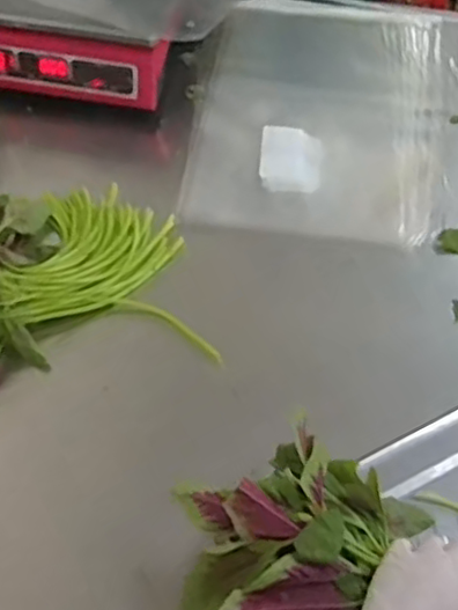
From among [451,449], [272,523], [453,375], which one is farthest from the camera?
[453,375]

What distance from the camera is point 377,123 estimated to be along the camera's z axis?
1.05 m

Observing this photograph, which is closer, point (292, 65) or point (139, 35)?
point (139, 35)

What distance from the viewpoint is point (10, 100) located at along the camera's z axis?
1.07 meters

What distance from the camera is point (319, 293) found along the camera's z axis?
2.928 ft

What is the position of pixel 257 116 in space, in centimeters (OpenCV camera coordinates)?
(4.3, -26.9, 107.9)

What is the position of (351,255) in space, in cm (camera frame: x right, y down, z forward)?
(15.2, -6.1, 89.7)

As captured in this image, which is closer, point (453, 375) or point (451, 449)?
point (451, 449)

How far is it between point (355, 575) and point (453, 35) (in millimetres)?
980

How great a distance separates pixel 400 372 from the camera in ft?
2.78

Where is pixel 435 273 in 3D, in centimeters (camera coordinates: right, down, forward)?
(24.7, -3.7, 85.5)

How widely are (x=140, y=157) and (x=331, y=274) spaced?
36.1 centimetres

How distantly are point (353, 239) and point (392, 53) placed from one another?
406 millimetres

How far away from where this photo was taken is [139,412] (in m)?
0.74

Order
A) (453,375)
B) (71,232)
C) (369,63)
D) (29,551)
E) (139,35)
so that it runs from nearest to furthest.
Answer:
(29,551)
(453,375)
(71,232)
(139,35)
(369,63)

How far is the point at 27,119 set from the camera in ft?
3.55

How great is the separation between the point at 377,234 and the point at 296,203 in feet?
0.37

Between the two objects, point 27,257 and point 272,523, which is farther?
point 27,257

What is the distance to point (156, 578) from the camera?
0.63 metres

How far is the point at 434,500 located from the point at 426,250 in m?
0.41

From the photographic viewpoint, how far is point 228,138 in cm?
100.9

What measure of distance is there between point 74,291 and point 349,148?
43.7 cm

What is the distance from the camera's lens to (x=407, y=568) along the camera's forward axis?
1.504ft
